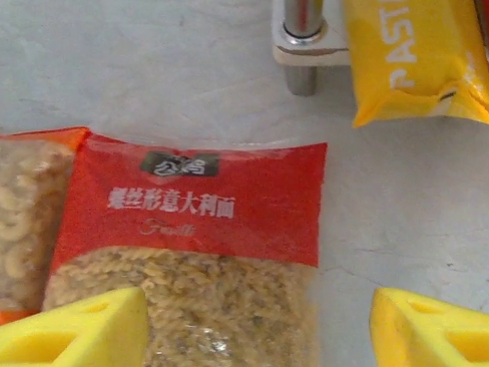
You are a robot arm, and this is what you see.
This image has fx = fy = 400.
1. To separate the red pack at <211, 229> from the yellow pack at <418, 53> by inserting the gripper between them, on which side of the red pack at <211, 229> does it enter in the image, right or left?
right
2. Which way would a fan aimed from the yellow pack at <418, 53> at the red pack at <211, 229> push the air, right or left as seen by the camera?
left
3. Which of the yellow pack at <418, 53> or the red pack at <211, 229> leaves more empty space between itself and the top of the image?
the red pack
